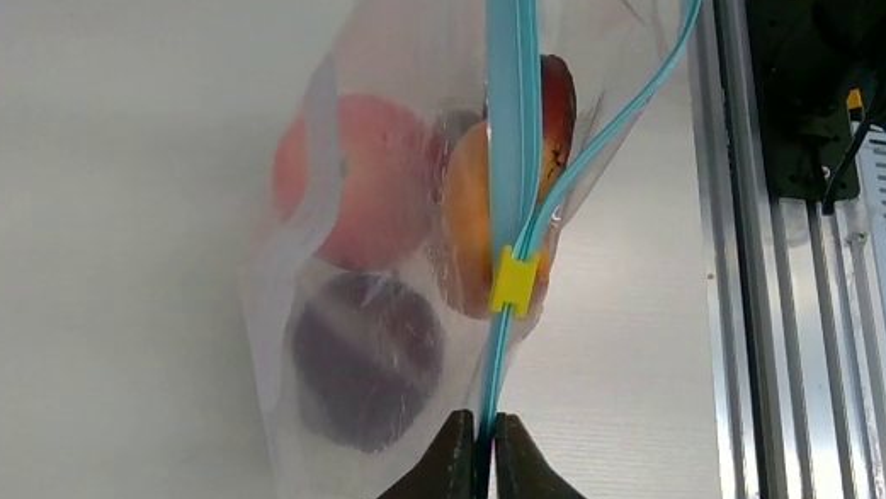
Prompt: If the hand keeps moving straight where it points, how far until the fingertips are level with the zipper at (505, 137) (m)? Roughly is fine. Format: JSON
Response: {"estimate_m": 0.04}

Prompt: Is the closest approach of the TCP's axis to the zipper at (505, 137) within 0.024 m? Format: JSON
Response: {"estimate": false}

